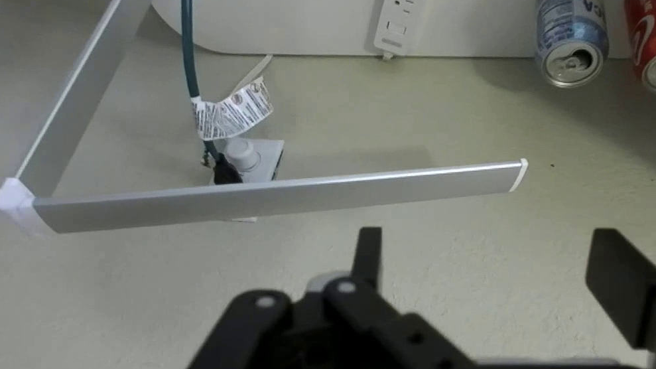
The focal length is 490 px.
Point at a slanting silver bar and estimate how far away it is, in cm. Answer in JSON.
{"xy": [50, 154], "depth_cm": 31.3}
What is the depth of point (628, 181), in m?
0.48
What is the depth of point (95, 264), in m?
0.50
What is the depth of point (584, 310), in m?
0.41
